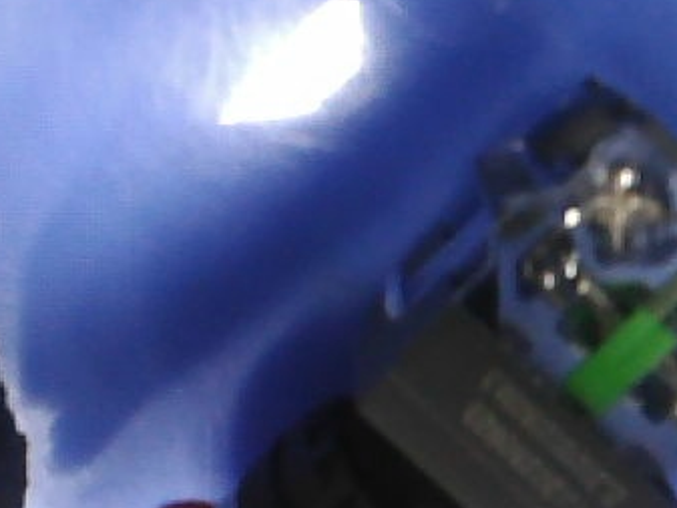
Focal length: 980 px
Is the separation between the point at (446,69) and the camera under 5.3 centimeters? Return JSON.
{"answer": false}

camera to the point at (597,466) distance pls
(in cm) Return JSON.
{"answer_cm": 9.5}

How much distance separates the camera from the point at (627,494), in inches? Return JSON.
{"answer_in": 3.7}

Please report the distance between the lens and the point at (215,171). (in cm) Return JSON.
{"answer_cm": 12.3}

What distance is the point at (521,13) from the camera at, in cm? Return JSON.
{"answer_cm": 11.1}

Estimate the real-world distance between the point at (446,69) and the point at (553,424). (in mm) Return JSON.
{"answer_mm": 44}

